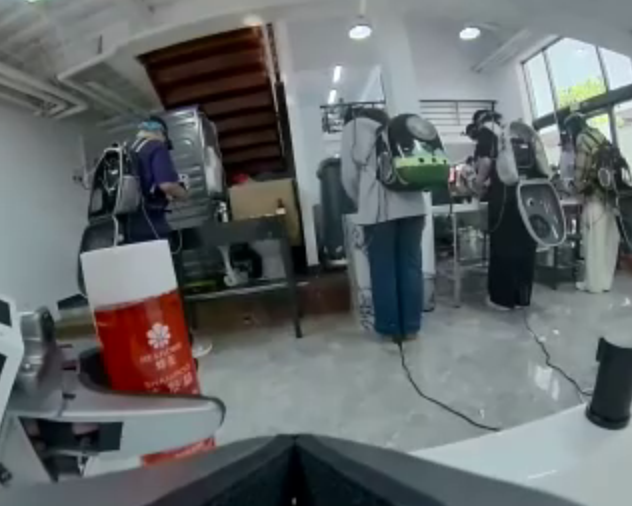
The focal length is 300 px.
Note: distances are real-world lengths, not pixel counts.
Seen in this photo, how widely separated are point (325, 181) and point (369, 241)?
3.682ft

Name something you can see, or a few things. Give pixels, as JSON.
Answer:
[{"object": "bottle", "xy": [141, 333]}]

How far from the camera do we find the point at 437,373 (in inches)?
53.55

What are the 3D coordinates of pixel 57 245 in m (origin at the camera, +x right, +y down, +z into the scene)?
(-2.873, -0.148, 2.686)

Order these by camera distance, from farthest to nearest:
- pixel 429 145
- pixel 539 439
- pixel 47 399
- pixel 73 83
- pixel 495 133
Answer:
pixel 73 83 > pixel 495 133 > pixel 429 145 > pixel 539 439 > pixel 47 399

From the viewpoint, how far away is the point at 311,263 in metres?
2.687

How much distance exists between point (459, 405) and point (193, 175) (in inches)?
102.24

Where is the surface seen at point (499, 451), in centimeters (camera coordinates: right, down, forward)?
(17.6, 18.1, 22.5)

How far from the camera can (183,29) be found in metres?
2.331

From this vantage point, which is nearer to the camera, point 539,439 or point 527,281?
point 539,439

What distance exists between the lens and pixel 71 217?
2974 mm

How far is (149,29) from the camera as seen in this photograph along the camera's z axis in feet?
7.136

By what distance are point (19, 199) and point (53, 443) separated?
355.6 cm

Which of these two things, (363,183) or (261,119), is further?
(261,119)

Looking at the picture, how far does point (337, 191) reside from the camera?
2.666 m

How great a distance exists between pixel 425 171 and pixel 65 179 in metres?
3.853

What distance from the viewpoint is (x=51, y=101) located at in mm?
2504

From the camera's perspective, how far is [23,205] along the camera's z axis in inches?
88.40
